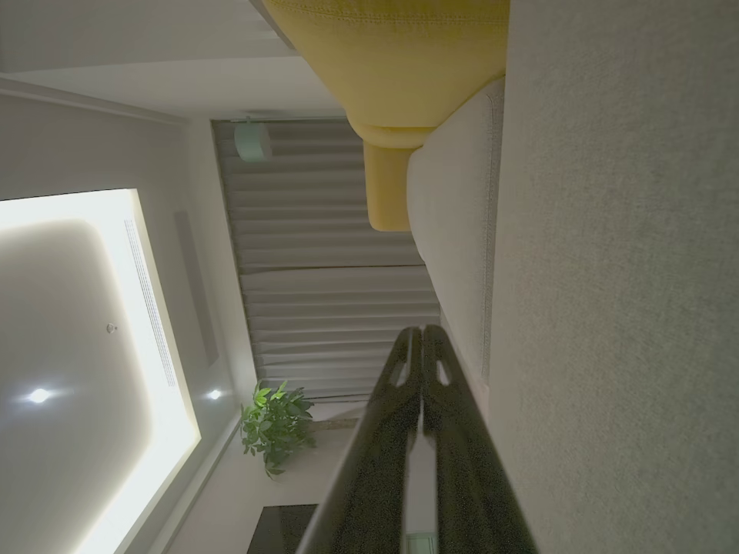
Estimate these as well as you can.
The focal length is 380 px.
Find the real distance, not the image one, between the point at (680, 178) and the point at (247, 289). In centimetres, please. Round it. 436 centimeters
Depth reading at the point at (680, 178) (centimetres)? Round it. 14 centimeters
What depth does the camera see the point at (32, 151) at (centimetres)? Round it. 233 centimeters
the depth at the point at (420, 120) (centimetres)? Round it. 131 centimeters
